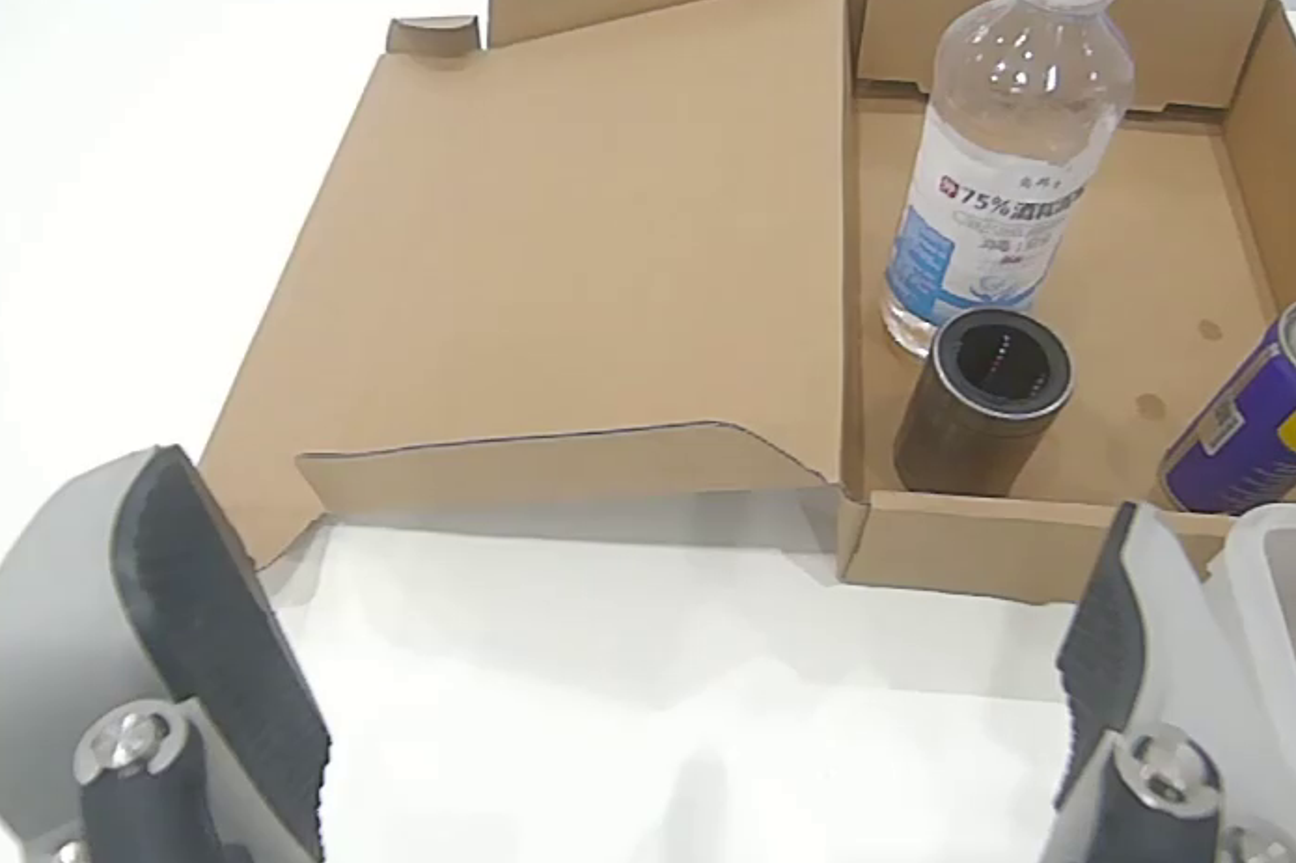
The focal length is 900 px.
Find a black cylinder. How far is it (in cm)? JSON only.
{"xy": [996, 383], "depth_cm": 33.4}
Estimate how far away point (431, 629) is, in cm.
34.5
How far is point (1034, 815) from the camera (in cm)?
30.4
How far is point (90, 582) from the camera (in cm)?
9.3
